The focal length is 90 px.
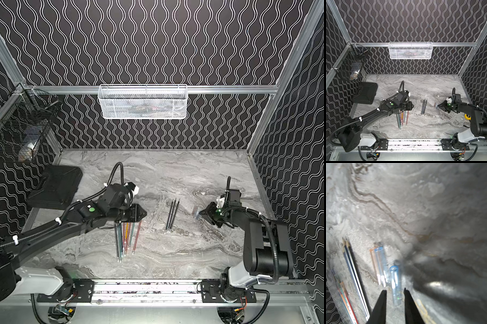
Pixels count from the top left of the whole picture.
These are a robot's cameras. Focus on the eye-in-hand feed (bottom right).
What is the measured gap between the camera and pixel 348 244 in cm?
16.8

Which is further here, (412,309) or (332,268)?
(332,268)

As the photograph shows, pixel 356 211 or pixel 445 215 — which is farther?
pixel 356 211

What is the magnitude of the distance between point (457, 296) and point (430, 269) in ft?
0.084

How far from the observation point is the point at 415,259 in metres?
0.089

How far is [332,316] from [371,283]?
31.32 inches

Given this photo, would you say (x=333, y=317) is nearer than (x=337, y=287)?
No

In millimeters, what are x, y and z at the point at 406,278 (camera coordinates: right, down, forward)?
(-1, 35, 104)

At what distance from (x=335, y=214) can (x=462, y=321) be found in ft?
0.766

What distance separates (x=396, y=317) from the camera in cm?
14.3

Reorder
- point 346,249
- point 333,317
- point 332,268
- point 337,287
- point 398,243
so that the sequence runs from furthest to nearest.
point 333,317, point 337,287, point 332,268, point 346,249, point 398,243

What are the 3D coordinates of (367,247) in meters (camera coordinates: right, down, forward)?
(-0.059, 0.005, 0.135)

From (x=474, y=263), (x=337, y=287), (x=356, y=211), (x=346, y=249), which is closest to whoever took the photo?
(x=474, y=263)

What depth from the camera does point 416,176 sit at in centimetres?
6.7

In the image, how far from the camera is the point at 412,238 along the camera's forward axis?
84 mm

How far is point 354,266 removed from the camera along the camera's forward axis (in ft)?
0.572

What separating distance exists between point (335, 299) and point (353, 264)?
522 mm

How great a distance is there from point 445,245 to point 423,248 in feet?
0.057

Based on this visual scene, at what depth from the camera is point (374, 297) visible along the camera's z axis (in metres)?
0.169

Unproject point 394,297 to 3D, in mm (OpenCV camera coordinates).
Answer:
(-16, 65, 123)

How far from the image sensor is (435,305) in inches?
3.60

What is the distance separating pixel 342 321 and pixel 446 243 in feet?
3.058

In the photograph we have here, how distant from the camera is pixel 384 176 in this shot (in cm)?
8.2
